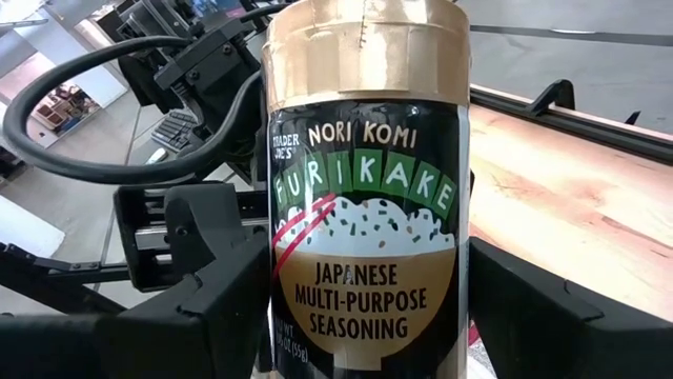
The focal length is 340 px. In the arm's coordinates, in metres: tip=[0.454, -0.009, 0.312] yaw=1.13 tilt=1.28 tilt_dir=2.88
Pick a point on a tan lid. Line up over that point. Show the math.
Tan lid: at (353, 48)
Spot straight below the gripper: (370, 249)
Error right in the image ≈ 0.023 m, after correcting for the viewing angle (in raw pixels, the point is left of the landing spot)
Error up in the image ≈ 0.009 m
Image right, in the arm's axes = (cos(yaw), sin(yaw)) = (cos(1.13), sin(1.13)) = (0.427, 0.904)
Image up, in the arm's axes = (-sin(yaw), cos(yaw)) = (-0.904, 0.427)
Move = error right × image right + error up × image up = 0.023 × (0.427, 0.904) + 0.009 × (-0.904, 0.427) = (0.002, 0.025) m
Target = tip + move = (0.454, -0.009) + (0.002, 0.025) = (0.456, 0.016) m
Length of the move = √(0.002² + 0.025²) = 0.025 m
Already lined up (within 0.02 m)? 0.025 ≥ 0.02, so no
